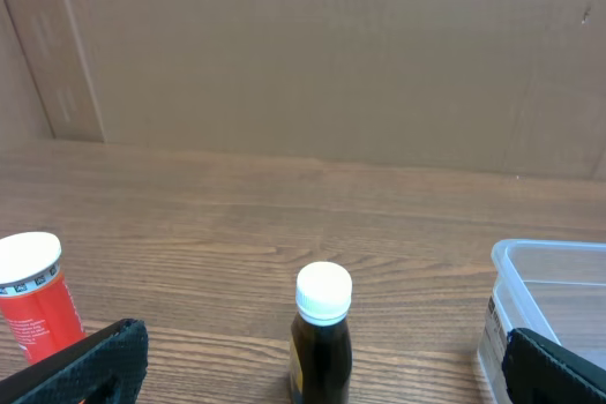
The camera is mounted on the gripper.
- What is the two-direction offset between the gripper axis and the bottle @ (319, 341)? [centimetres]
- left: 0.2 cm, down: 7.5 cm
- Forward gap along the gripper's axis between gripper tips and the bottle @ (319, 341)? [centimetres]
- 7.4 cm
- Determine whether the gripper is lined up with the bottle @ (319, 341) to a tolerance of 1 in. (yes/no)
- no
